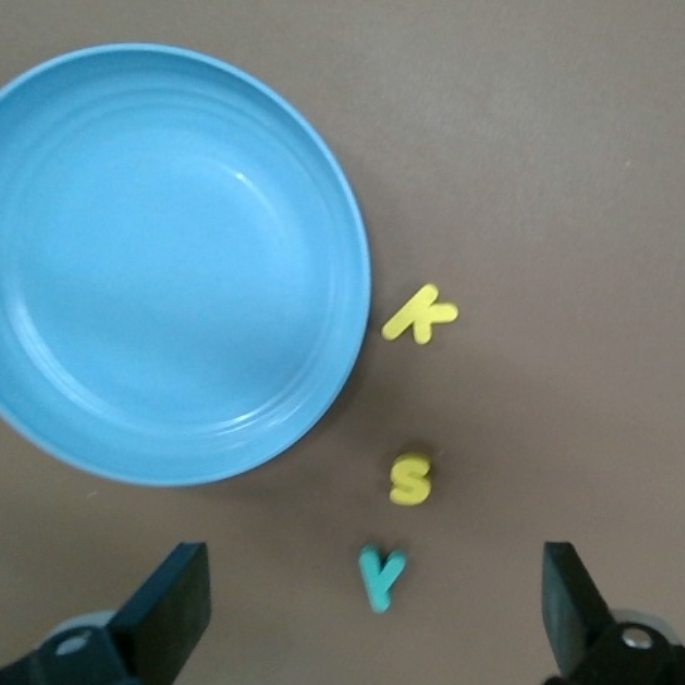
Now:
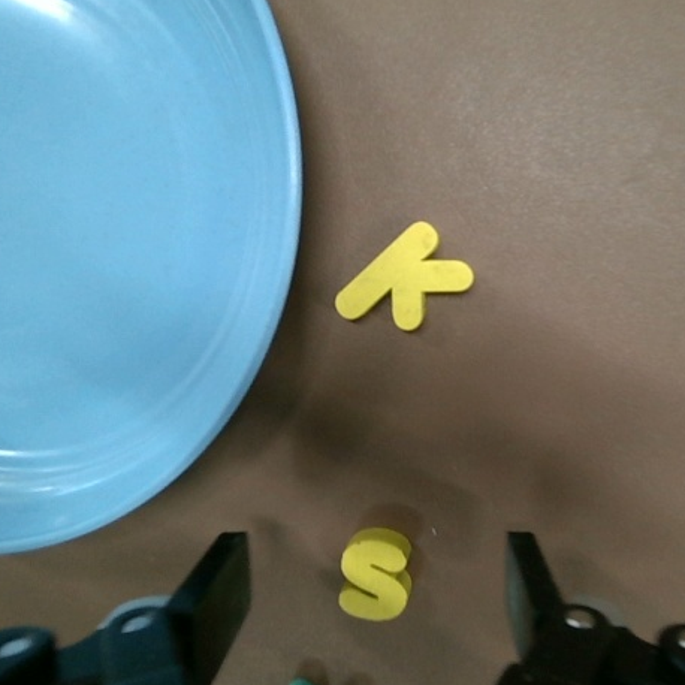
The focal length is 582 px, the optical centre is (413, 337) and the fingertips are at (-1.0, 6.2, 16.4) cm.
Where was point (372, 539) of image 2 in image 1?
[408, 459]
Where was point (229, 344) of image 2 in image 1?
[326, 356]
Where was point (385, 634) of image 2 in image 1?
[417, 513]
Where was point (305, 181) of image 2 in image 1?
[371, 264]
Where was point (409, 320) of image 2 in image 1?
[423, 338]
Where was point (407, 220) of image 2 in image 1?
[420, 283]
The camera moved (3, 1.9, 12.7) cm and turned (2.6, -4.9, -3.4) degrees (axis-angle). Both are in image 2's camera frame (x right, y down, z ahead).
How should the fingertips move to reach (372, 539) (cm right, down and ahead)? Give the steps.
In image 1: (408, 459)
Lens distortion: small
With the camera's turn undone = (408, 459) rotated by (-2.6, 4.9, 3.4) degrees = (450, 488)
Shift in x = 450 - 372 = 78 px
Pixels from centre = 450 - 413 = 37 px
Depth = (focal length * move right - pixels from centre * move ahead) / shift = (582 * 3 - 37 * 12.7) / 78 = (1746 - 469.9) / 78 = 1276.1 / 78 = 16.4 cm
Right of the camera = (x - centre x) * depth / focal length = (372 - 413) * 16.4 / 582 = -1.2 cm
Down from the camera = (y - centre y) * depth / focal length = (539 - 337) * 16.4 / 582 = 5.7 cm
From the fingertips = (right, down, depth) - fingertips = (-1.2, 5.7, 16.4) - (-1.0, 6.2, 16.4) = (-0.2, -0.5, 0.0) cm
Would closing now pinch that exact spot? yes
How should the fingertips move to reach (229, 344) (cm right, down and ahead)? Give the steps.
In image 1: (326, 356)
Lens distortion: small
With the camera's turn undone = (326, 356) rotated by (-2.6, 4.9, 3.4) degrees = (374, 379)
Shift in x = 374 - 229 = 145 px
Pixels from centre = 374 - 413 = -39 px
Depth = (focal length * move right - pixels from centre * move ahead) / shift = (582 * 3 - (-39) * 12.7) / 145 = (1746 - (-495.3)) / 145 = 2241.3 / 145 = 15.5 cm
Right of the camera = (x - centre x) * depth / focal length = (229 - 413) * 15.5 / 582 = -4.9 cm
Down from the camera = (y - centre y) * depth / focal length = (344 - 337) * 15.5 / 582 = 0.2 cm
From the fingertips = (right, down, depth) - fingertips = (-4.9, 0.2, 15.5) - (-1.0, 6.2, 16.4) = (-3.9, -6.0, -0.9) cm
Would closing now pinch that exact spot? no
